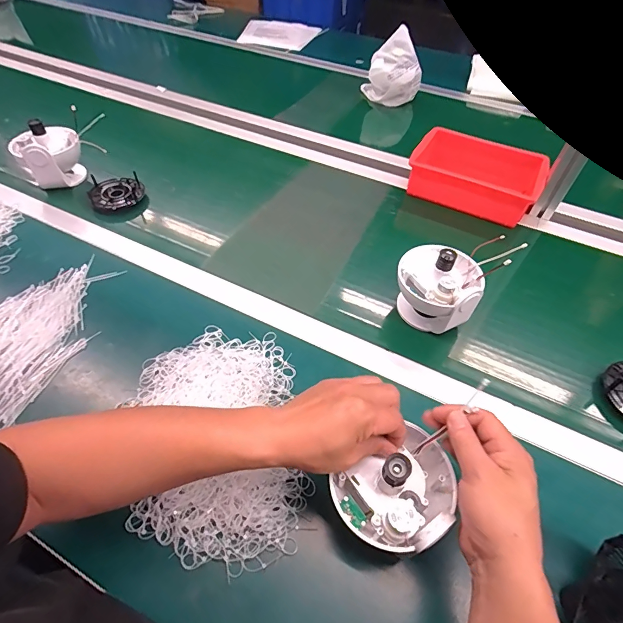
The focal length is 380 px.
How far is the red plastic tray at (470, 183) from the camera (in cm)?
77.5
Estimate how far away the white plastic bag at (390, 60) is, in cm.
102.4
